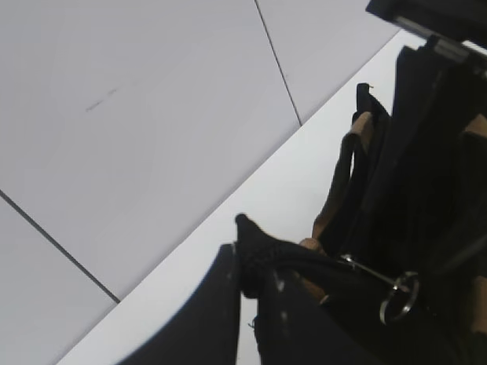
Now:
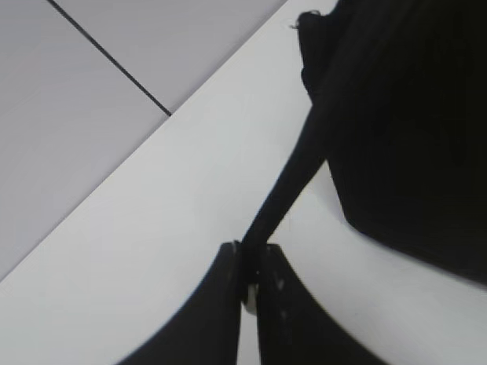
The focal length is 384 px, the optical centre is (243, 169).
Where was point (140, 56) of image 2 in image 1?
[96, 248]
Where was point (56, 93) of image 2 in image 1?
[6, 289]
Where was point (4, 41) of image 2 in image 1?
out of view
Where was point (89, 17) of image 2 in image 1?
[52, 219]
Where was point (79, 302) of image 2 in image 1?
out of view
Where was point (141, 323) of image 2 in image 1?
out of view
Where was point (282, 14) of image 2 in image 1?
[227, 206]
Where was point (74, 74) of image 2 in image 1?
[27, 271]
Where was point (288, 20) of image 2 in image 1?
[232, 212]
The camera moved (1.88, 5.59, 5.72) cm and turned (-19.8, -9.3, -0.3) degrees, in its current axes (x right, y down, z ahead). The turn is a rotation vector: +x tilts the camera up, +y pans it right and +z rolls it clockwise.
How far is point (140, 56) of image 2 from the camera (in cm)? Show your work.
Match in image 1: (96, 248)
Lens distortion: small
With the camera's turn undone = (96, 248) rotated by (19.8, 9.3, 0.3) degrees = (165, 112)
Disparity in y = 112 − 56 = 56 px
Pixels from centre = 112 − 169 = -57 px
Depth = (focal length × move down − pixels from centre × move ahead) / disparity = (384 × 5.59 − (-57) × 5.72) / 56 = (2146.56 − (-326.04)) / 56 = 2472.6 / 56 = 44.2 cm
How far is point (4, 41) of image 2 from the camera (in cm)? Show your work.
Match in image 1: out of view, so can't triangulate
Depth ≈ 37.8 cm
